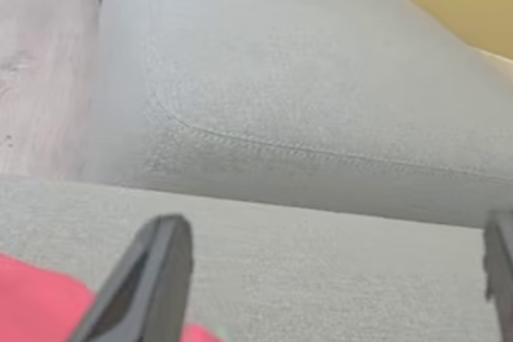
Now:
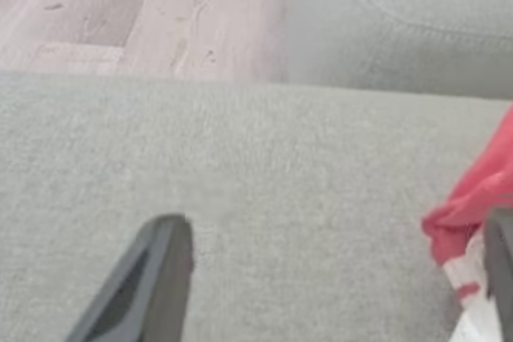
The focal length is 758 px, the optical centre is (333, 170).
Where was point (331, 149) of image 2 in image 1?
[86, 244]
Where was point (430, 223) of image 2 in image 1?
hidden
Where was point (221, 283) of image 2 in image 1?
out of view
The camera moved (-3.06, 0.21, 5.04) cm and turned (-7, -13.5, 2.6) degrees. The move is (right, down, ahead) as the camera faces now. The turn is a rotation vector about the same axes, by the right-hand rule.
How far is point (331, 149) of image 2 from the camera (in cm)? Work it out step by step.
Match in image 1: (86, 244)
Lens distortion: small
With the camera's turn undone = (86, 244) rotated by (7, 13.5, -2.6) degrees = (275, 156)
Disparity in x = 275 - 331 = -56 px
Pixels from centre = 275 - 333 = -58 px
Depth = (focal length * move right - pixels from centre * move ahead) / disparity = (758 * (-3.06) - (-58) * 5.04) / (-56) = (-2319.48 - (-292.32)) / (-56) = -2027.16 / (-56) = 36.2 cm
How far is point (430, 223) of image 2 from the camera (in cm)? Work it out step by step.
Match in image 1: hidden, so can't triangulate
Depth ≈ 24.9 cm
